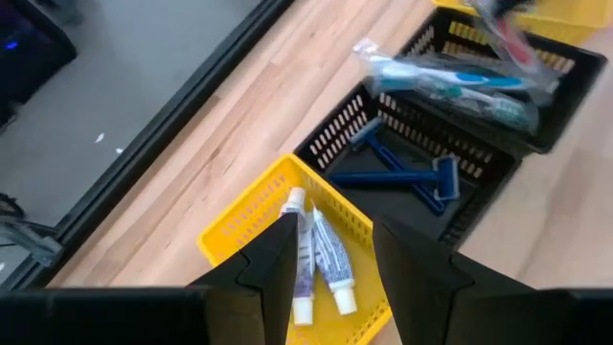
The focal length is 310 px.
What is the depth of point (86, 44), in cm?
190.8
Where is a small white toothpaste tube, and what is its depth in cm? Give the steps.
Location: (307, 253)
Edge pixels: (292, 188), (309, 324)
Apparent size = √((309 - 292)² + (324 - 188)²) = 137 px
True size ≈ 11.8 cm
Depth = focal length × true size / apparent size = 310 × 11.8 / 137 = 26.7 cm
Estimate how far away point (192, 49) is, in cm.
170.9
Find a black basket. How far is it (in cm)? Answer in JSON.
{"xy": [420, 135], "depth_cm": 30.2}
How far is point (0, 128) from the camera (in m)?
1.717
